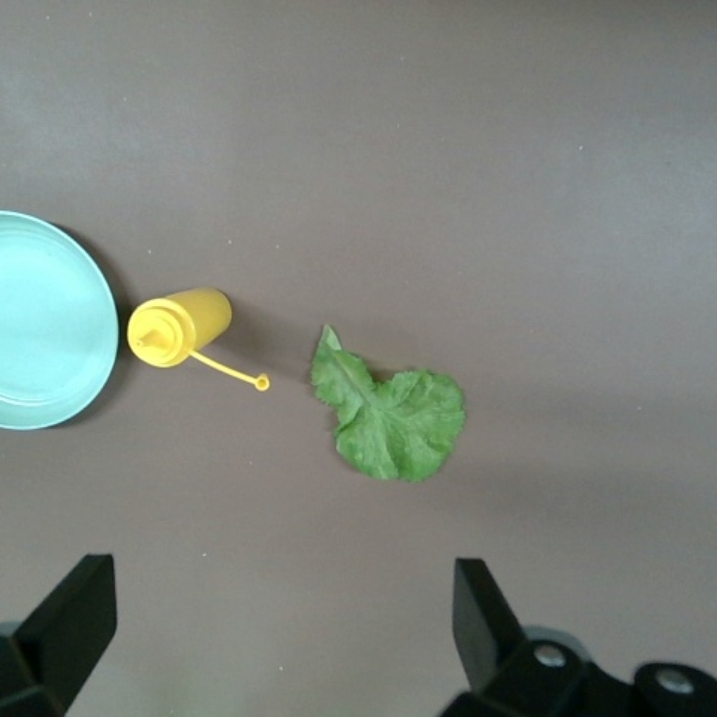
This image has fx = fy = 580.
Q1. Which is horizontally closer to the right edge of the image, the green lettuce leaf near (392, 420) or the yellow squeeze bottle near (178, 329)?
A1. the green lettuce leaf

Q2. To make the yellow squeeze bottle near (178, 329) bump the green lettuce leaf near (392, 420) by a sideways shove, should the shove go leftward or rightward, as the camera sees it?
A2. rightward

